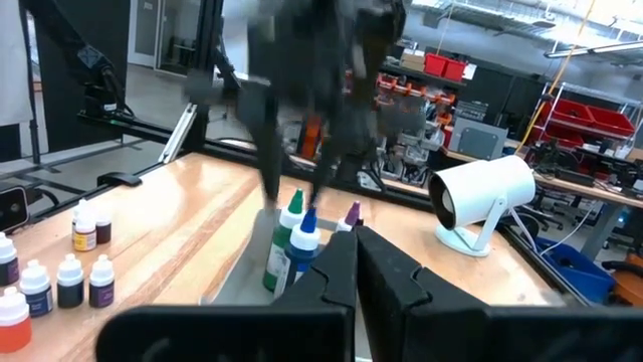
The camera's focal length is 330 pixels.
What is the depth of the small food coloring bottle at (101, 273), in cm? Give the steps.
Actual span ≈ 4.8 cm
Edges: (101, 254), (101, 307)
Span in pixels = 307 − 254 = 53 px
Depth = focal length × actual span / span in pixels = 330 × 4.8 / 53 = 29.9 cm
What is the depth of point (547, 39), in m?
3.883
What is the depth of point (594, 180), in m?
2.491
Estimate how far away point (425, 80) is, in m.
2.180
